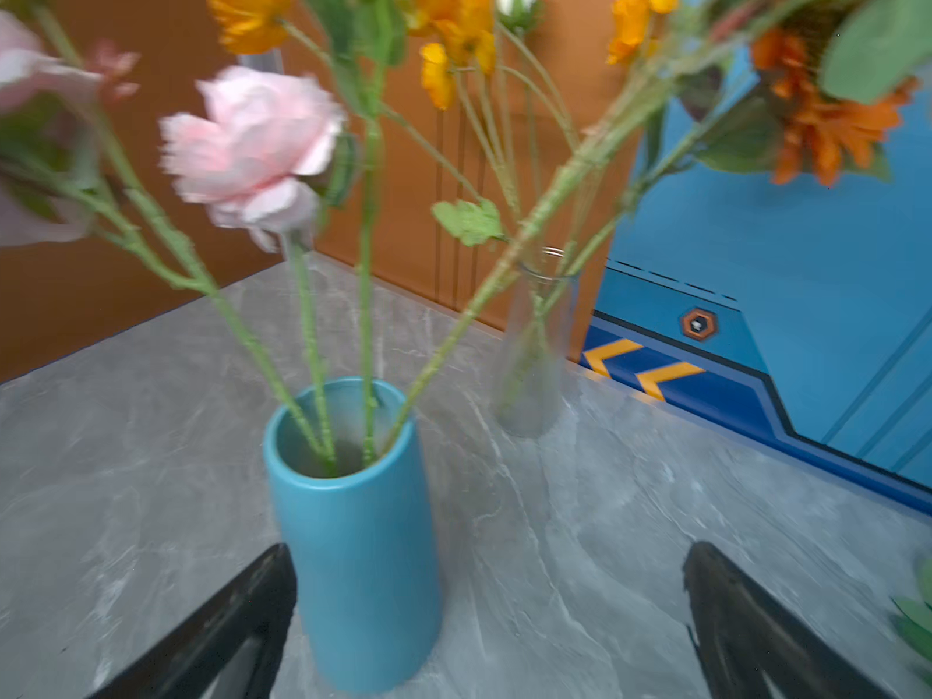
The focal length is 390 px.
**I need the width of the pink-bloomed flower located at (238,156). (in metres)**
0.062 metres.

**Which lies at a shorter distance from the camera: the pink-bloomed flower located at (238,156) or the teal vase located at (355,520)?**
The pink-bloomed flower.

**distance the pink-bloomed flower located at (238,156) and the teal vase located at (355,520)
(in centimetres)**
15.1 centimetres.

